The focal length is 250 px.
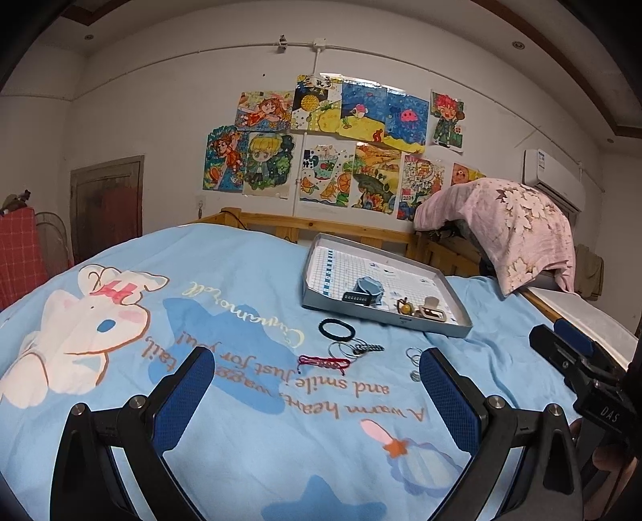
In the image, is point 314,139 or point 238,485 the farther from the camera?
point 314,139

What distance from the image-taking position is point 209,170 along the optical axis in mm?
1190

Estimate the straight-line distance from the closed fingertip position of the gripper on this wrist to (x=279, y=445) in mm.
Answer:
125

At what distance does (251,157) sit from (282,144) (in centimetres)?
18.1

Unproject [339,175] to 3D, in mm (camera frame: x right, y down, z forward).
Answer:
(111, -541, 1212)

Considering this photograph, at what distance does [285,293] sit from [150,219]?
1387 mm

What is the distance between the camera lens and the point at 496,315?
1.518ft

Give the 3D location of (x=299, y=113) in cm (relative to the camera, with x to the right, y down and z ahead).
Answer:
(-9.9, -87.1, 108.7)

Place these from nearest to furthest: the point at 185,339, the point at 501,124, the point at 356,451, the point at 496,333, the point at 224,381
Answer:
the point at 356,451
the point at 224,381
the point at 185,339
the point at 496,333
the point at 501,124

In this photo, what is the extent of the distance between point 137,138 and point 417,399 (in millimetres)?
1856

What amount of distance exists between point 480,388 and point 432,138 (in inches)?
52.40

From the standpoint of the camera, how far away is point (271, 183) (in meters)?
1.226

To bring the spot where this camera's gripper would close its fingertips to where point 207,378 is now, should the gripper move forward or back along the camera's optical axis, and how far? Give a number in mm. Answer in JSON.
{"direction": "back", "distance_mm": 35}

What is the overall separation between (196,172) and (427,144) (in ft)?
4.293

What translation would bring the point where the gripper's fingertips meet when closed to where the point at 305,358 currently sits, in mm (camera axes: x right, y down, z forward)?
(-16, 70, 187)

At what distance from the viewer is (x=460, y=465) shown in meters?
0.162

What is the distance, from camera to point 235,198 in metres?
1.252

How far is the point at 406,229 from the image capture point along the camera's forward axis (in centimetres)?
130.9

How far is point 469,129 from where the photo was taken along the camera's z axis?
1.073 m

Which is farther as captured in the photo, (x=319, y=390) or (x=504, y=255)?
(x=504, y=255)

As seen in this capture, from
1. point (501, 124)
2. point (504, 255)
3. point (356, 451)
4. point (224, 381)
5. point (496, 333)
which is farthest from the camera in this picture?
point (501, 124)

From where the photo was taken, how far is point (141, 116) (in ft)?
3.371

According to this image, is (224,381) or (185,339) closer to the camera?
(224,381)

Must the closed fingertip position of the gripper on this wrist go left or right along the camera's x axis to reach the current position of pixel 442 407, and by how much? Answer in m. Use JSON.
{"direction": "right", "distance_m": 0.049}

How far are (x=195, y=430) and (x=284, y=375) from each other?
13.2 cm

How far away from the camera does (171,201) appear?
1247mm

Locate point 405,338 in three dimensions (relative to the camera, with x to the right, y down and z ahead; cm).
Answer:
(15.1, 10.1, 40.0)
